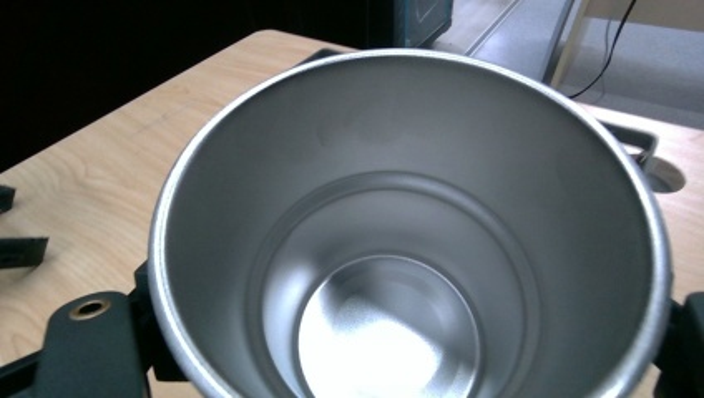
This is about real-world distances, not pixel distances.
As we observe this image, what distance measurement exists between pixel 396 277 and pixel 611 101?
175.3 centimetres

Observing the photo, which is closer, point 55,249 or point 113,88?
point 55,249

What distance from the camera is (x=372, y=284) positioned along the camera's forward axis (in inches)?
5.70

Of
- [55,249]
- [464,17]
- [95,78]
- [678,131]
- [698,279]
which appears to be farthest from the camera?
[464,17]

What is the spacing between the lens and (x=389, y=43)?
4.798 feet

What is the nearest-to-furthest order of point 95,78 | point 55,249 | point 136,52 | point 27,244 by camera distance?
point 27,244
point 55,249
point 95,78
point 136,52

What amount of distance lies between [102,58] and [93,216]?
2.680ft

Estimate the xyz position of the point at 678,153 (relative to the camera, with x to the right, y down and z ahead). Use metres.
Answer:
(0.295, -0.041, 0.323)

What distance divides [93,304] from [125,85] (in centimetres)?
115.0

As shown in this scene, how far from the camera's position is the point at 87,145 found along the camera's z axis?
40.7 centimetres

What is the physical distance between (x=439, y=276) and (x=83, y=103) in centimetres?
110.0

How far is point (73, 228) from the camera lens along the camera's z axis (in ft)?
1.05

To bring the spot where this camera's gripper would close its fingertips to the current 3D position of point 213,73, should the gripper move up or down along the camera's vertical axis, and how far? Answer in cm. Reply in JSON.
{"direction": "up", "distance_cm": 17.9}

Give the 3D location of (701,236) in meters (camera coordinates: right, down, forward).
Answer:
(0.255, 0.028, 0.262)

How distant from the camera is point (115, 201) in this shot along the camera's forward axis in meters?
0.34

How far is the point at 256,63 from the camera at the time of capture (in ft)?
1.66

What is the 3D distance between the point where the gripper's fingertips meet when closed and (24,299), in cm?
31.4

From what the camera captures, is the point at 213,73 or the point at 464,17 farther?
the point at 464,17

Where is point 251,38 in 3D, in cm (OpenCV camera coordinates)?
(-15.7, -25.2, 56.6)

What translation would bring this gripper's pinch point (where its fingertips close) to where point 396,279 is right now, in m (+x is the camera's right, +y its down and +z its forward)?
(0.009, 0.026, 0.032)

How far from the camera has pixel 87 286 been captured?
10.95 inches

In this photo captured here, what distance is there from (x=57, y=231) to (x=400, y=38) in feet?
4.78

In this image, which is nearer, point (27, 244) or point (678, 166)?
point (27, 244)

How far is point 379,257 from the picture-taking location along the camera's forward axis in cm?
14.9

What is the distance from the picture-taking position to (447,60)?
0.09 m

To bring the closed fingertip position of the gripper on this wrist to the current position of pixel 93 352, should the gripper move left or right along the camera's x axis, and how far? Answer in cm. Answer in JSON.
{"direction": "left", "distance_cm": 4.8}

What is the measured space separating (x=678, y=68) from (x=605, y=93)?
405 millimetres
